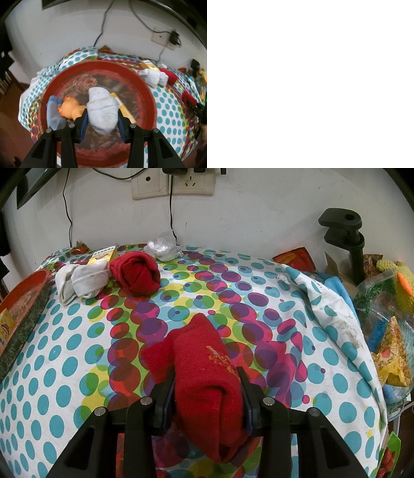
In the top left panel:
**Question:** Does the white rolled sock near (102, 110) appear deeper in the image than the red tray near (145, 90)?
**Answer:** nope

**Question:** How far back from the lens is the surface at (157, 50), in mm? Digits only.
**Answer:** 322

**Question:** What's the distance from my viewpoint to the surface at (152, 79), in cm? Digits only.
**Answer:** 24.2

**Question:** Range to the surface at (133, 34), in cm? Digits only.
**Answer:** 29.6

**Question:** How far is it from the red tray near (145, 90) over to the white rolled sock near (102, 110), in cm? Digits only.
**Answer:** 18.1

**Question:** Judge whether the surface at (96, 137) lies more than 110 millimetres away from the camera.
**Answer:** yep

